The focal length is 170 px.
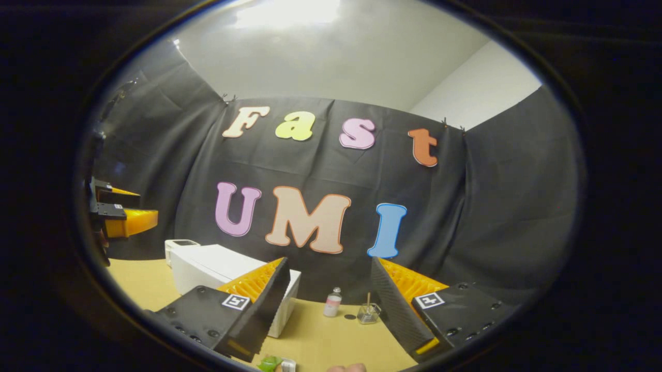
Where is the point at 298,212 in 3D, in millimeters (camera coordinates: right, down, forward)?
(-155, 121, 745)

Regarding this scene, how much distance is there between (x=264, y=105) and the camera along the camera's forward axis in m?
0.921

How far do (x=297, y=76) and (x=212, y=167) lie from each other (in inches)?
55.08

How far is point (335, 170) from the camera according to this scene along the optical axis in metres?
0.803

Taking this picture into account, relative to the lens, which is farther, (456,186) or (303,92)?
(303,92)

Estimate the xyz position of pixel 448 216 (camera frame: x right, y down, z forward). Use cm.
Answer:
(62.7, 16.5, 73.0)

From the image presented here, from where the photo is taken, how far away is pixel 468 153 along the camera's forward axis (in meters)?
0.740

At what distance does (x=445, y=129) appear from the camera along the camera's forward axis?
2.796ft

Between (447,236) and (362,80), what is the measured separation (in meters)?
1.892

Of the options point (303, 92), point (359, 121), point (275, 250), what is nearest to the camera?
point (275, 250)

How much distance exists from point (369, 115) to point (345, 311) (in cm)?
123.5

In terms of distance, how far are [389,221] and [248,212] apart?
2.236 ft

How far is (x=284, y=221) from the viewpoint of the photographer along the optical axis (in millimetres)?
733

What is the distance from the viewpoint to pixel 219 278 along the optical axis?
1.117 feet

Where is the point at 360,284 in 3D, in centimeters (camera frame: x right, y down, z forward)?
(13.7, 53.4, 68.4)

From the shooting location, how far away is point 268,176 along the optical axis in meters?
0.783

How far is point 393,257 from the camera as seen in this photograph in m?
0.712

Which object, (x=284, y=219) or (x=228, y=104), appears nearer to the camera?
(x=284, y=219)

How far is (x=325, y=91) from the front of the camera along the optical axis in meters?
1.646

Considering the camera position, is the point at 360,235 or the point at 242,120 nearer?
the point at 360,235

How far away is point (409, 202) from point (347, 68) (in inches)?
65.83

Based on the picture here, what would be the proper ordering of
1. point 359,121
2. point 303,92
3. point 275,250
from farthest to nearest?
point 303,92
point 359,121
point 275,250

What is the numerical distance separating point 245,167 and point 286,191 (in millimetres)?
284
